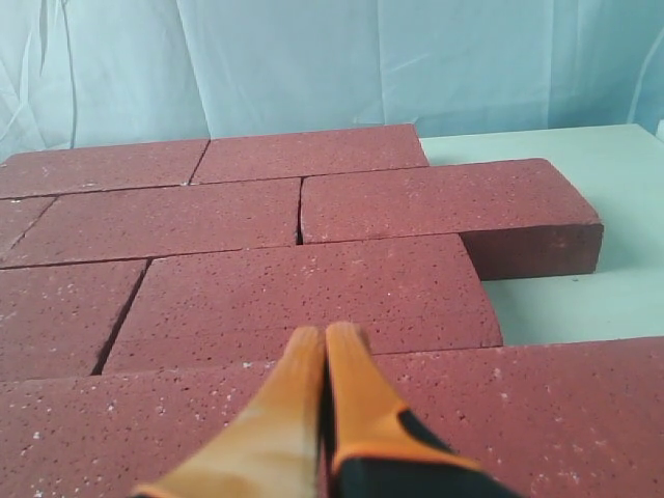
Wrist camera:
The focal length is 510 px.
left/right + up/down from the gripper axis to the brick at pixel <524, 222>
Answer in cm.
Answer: right by 15.5 centimetres; down by 6.5 centimetres
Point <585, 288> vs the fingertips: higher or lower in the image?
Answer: higher
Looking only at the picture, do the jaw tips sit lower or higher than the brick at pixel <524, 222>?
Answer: lower
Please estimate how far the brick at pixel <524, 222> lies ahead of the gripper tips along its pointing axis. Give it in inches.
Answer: 10.8 inches
